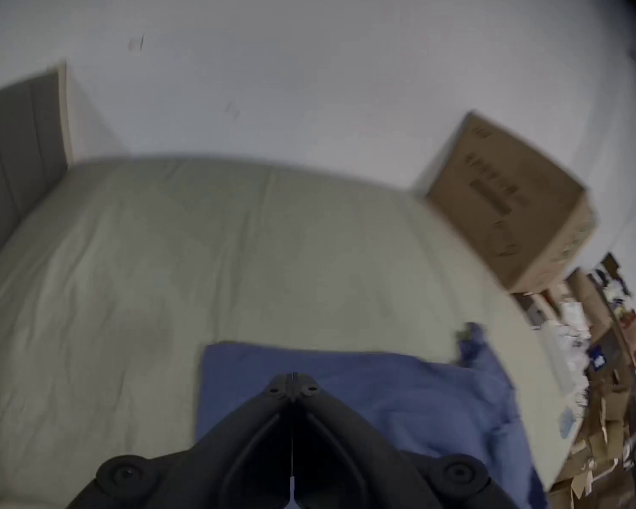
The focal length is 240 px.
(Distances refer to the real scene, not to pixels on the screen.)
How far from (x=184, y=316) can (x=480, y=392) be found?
49.4cm

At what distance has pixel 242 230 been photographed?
428 mm

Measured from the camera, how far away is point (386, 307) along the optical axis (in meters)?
0.408

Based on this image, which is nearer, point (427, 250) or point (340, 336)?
point (340, 336)

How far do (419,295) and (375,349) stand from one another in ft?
0.596

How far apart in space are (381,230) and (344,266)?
204mm

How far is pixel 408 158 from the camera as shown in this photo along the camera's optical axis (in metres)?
0.943

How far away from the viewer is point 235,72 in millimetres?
558

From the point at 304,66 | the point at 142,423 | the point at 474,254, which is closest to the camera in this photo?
the point at 142,423

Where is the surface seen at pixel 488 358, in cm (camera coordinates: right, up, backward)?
(34.4, -19.4, -37.9)

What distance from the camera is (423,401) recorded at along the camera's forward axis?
0.294m

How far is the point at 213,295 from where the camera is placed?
1.026ft

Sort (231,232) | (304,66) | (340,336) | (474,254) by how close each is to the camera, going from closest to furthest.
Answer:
1. (340,336)
2. (231,232)
3. (304,66)
4. (474,254)

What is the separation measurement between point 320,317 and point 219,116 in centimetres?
67.6

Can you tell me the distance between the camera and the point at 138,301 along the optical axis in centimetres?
26.0

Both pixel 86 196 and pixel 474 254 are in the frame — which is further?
pixel 474 254

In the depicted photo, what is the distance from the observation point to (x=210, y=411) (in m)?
0.204

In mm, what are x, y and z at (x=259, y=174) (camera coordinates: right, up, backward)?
(-149, 213, -608)

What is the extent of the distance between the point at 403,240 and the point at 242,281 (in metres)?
0.423

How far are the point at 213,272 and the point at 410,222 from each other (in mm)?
579

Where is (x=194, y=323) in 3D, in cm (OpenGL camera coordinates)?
(-15.6, -8.6, -27.2)

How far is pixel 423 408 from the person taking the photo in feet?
0.938

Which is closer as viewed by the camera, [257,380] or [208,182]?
[257,380]
